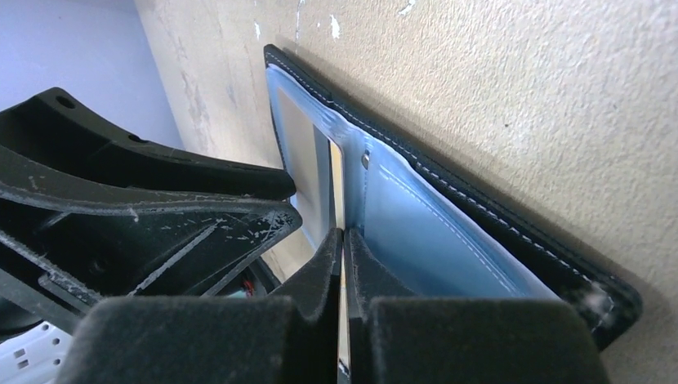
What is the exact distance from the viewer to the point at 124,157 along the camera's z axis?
6.63 inches

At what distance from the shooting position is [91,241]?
137 millimetres

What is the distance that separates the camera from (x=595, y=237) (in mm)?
72

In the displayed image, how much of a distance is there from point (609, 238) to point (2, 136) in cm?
20.5

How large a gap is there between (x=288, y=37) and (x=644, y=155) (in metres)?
0.134

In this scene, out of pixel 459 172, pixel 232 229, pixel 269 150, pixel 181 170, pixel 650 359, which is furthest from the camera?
pixel 269 150

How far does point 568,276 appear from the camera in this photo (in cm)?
7.5

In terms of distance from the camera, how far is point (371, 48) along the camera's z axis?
11.1 centimetres

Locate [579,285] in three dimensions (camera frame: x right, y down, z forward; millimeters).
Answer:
(51, 20, 74)

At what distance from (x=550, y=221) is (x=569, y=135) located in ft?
0.068

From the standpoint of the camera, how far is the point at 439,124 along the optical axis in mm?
98

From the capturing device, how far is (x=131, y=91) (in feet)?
1.788

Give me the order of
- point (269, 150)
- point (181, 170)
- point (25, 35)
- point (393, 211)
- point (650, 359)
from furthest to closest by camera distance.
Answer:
point (25, 35) → point (269, 150) → point (181, 170) → point (393, 211) → point (650, 359)

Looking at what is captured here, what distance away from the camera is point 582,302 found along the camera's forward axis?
7.4 cm

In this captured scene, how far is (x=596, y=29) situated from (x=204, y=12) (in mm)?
244

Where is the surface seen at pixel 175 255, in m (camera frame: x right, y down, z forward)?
(-0.068, 0.026, 0.148)

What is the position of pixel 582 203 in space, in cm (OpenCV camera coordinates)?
(5.1, 0.2, 7.2)

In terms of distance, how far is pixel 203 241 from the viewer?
148 mm

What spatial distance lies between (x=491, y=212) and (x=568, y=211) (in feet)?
0.055

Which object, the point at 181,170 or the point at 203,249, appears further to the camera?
the point at 181,170

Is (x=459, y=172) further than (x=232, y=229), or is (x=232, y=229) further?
(x=232, y=229)

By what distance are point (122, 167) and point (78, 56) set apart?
1.467ft

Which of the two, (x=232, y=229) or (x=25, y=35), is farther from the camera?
(x=25, y=35)
